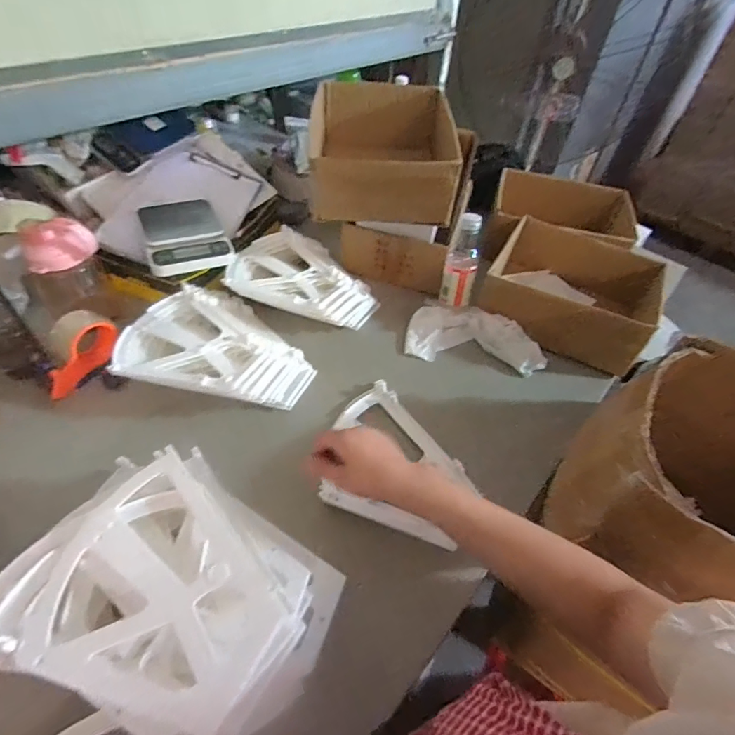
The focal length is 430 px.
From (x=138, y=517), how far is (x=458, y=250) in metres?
0.695

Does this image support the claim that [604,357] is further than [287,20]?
No

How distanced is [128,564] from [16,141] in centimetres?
80.5

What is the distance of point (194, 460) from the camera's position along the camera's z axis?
529 mm

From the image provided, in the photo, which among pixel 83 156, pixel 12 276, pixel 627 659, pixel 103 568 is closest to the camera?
pixel 627 659

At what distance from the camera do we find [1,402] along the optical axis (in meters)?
0.695

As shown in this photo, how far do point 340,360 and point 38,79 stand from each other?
71.2 centimetres

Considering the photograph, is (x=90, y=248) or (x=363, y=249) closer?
(x=90, y=248)

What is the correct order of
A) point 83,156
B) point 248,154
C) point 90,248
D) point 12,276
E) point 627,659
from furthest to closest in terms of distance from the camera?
point 248,154 → point 83,156 → point 12,276 → point 90,248 → point 627,659

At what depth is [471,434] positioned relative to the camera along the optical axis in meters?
0.795

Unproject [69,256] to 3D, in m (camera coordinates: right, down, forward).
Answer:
(-0.491, -0.183, 0.711)

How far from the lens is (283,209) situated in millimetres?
1168

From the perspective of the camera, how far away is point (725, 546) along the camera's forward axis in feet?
1.308

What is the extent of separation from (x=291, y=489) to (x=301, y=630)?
303 mm

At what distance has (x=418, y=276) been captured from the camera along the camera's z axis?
0.921 meters

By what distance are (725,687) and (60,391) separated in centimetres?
83.8

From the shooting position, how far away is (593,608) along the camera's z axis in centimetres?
37.7

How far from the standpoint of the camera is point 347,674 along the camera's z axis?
23.29 inches

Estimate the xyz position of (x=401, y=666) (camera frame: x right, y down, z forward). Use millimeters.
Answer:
(48, 415, 592)

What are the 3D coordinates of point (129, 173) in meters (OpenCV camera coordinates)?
(-0.496, -0.405, 0.897)

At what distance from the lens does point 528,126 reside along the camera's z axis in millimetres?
2053

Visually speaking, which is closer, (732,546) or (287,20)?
(732,546)

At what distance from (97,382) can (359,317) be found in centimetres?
47.3
